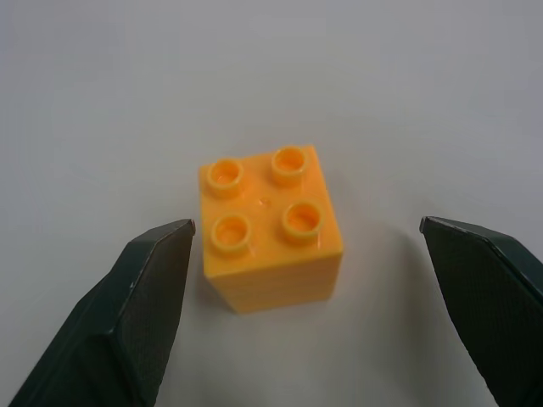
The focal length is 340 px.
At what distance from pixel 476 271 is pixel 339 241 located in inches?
1.20

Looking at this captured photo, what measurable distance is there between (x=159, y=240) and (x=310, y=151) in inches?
1.75

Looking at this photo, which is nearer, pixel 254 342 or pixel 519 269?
pixel 519 269

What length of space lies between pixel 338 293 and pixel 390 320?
0.016m

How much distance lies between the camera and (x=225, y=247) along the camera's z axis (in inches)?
2.91

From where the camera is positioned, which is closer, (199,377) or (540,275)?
(540,275)

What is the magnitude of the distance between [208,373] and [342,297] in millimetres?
43

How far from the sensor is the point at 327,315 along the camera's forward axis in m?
0.095

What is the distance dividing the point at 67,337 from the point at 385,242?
86mm

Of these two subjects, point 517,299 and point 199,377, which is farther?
point 199,377

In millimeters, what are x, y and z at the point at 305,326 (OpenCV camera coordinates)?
(10, 34, 95)

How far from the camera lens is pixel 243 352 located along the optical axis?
92 millimetres

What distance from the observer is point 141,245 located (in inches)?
2.87

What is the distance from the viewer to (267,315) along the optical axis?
0.097 m

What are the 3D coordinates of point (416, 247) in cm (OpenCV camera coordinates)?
(4.5, 1.3, 10.3)

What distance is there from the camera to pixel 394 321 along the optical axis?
9.2 centimetres

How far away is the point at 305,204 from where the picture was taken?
78mm

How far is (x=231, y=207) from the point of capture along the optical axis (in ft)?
0.276

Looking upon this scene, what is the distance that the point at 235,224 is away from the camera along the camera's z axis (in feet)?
0.262

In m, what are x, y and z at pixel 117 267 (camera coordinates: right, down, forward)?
(-0.031, 0.012, 0.066)
